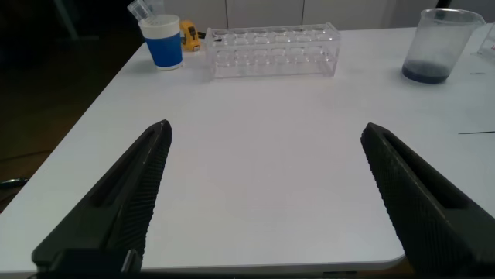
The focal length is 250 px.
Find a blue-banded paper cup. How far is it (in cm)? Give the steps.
Location: (160, 32)
Endpoints: (157, 15), (174, 68)
Apparent span = sqrt((174 - 157)**2 + (68 - 15)**2) = 56 px
True span ~ 10.9 cm
Depth = focal length * true span / apparent span = 250 * 10.9 / 56 = 48.7 cm
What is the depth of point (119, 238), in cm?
6.7
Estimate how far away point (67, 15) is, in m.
2.910
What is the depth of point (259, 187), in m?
0.274
